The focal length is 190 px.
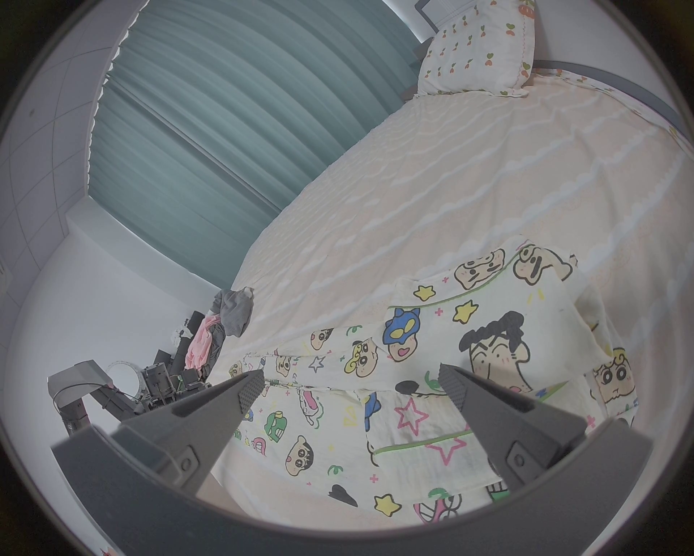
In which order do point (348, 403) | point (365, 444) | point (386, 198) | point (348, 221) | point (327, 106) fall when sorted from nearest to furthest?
1. point (365, 444)
2. point (348, 403)
3. point (386, 198)
4. point (348, 221)
5. point (327, 106)

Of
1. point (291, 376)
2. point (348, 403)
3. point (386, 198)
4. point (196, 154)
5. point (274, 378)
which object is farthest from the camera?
point (196, 154)

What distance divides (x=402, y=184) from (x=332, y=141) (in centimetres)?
118.1

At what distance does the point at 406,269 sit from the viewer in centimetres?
22.5

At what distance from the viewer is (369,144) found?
2.301 feet

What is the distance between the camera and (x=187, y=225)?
1595 mm

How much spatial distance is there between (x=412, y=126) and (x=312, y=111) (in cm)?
94.9

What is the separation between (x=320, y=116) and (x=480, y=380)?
153.2 centimetres

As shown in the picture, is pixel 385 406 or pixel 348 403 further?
pixel 348 403

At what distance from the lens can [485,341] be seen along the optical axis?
0.342 feet

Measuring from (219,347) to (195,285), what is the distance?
2065mm

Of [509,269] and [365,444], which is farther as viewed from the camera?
[365,444]

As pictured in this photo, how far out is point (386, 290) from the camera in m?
0.231

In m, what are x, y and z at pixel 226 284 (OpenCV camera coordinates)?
(-1.649, 0.080, 2.291)

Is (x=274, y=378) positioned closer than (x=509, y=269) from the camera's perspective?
No

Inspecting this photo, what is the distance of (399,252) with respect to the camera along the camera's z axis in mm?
249

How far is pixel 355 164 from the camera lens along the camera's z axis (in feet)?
2.153

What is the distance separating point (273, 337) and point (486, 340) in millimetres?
376

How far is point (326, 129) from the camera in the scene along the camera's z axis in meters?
1.107

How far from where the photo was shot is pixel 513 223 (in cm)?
15.0

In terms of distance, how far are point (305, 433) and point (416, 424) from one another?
14.6 cm

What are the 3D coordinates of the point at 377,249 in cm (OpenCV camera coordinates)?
(4.9, -4.6, 29.0)

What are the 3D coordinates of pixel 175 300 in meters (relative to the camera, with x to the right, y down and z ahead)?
(-2.155, 0.274, 1.842)
